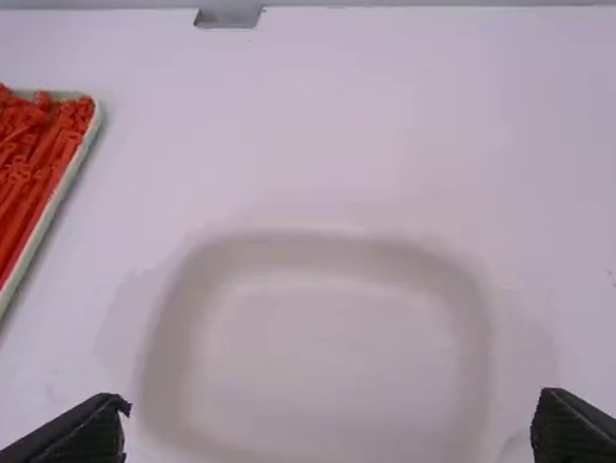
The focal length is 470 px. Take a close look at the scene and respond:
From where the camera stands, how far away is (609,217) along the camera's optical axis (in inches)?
11.62

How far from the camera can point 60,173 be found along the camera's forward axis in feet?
1.191

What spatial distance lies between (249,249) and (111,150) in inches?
6.91

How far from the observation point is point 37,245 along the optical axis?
0.341 m

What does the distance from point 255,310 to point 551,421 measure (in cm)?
22.5

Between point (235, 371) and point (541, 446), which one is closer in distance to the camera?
point (541, 446)

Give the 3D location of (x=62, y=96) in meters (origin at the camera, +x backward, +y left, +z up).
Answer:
(-0.418, 0.214, 0.118)

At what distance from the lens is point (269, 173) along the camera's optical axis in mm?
354

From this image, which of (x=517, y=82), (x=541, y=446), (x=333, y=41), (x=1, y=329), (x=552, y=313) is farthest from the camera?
(x=333, y=41)

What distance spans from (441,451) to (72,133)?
0.351 metres

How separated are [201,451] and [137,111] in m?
0.288

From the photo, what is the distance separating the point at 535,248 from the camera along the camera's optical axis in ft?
0.956

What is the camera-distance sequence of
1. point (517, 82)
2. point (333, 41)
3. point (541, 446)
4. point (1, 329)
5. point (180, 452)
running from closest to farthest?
point (541, 446), point (180, 452), point (1, 329), point (517, 82), point (333, 41)

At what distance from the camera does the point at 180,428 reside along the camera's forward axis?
25.9 cm

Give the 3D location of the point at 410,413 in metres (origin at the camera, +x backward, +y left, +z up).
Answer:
(-0.249, -0.056, -0.099)

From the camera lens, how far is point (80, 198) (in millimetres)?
367

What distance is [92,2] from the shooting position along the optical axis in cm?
52.0

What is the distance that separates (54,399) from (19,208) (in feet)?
0.490

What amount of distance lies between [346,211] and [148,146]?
17.6 centimetres

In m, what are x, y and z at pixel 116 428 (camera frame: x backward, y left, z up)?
(-0.094, 0.038, -0.040)

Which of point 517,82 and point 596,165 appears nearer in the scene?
point 596,165

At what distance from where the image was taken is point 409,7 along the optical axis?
1.424 feet

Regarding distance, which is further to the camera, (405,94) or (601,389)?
(405,94)
